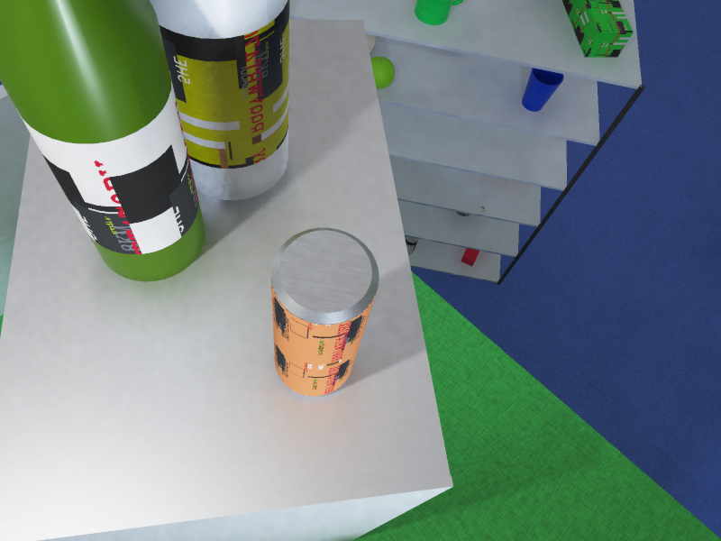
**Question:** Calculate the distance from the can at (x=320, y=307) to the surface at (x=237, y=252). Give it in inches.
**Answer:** 7

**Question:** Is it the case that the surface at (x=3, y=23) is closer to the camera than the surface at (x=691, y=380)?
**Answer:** Yes

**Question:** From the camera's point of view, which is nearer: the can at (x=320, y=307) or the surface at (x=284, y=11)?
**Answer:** can at (x=320, y=307)

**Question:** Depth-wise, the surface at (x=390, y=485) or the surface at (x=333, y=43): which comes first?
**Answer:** surface at (x=390, y=485)

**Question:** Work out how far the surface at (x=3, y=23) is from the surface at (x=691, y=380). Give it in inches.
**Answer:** 93

